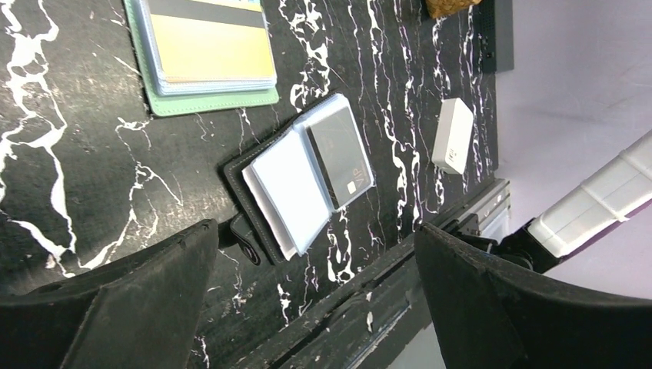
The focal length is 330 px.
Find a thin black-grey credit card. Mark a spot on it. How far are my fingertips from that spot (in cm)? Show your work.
Where the fingertips would meet: pixel (314, 227), depth ≈ 14.9 cm
Thin black-grey credit card: pixel (334, 136), depth ≈ 30.6 cm
Forward = object depth - fingertip depth = 30.6 - 14.9 = 15.7 cm
Right of the fingertips ≈ 1.5 cm
Down from the fingertips ≈ -6.5 cm
Total distance = √(forward² + right² + down²) = √(15.7² + 1.5² + (-6.5)²) = 17.1 cm
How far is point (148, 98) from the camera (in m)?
0.209
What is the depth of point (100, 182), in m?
0.199
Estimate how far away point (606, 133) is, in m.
0.597
